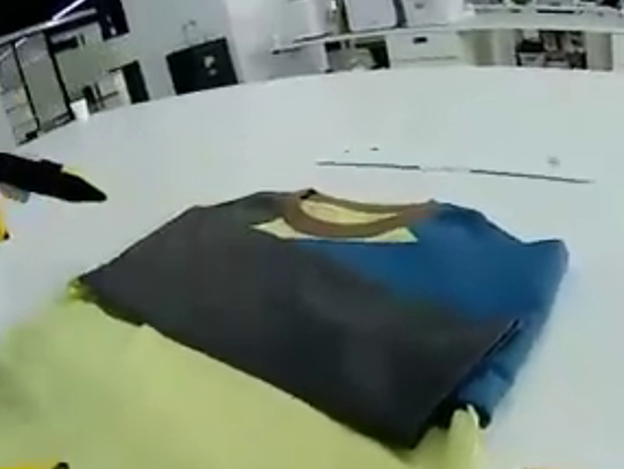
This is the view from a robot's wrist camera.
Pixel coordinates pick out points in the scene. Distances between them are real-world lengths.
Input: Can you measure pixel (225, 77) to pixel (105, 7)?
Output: The distance is about 4.5 feet.
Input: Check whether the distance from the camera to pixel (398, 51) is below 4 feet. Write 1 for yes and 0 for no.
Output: 0
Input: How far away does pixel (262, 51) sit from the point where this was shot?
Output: Close to 9.1 feet.
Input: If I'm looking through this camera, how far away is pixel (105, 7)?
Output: 9.7 feet, roughly.
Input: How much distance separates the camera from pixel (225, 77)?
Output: Somewhere near 8.5 feet.
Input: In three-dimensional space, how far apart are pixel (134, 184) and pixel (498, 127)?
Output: I'd say 1.6 feet.
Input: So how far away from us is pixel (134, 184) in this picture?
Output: 2.0 feet, roughly.
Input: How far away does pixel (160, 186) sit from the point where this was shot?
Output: Its depth is about 1.8 feet.
